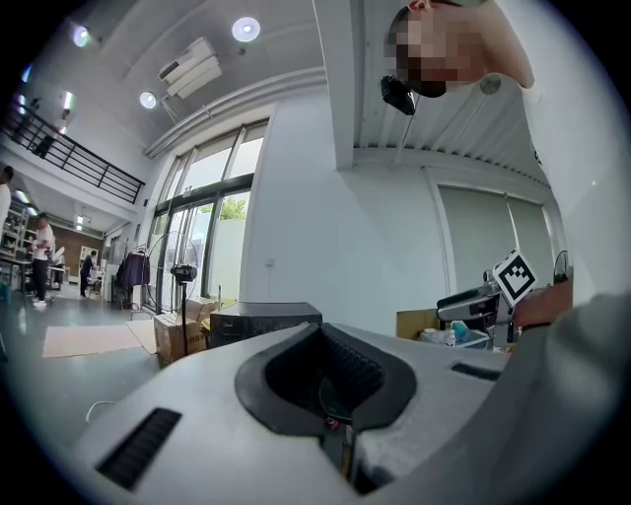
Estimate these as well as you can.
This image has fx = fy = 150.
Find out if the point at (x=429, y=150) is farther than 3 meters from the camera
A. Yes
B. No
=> B
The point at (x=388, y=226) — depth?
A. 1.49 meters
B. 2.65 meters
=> A
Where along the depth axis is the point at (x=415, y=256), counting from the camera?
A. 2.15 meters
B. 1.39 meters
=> B
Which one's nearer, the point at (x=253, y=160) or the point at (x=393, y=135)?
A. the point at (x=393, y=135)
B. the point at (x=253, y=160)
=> A
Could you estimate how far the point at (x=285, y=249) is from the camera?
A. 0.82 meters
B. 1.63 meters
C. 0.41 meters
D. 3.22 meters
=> B
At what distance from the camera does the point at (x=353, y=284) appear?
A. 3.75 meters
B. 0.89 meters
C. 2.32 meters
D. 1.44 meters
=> D
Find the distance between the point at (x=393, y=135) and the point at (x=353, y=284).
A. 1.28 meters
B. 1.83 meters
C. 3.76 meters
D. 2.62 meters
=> B
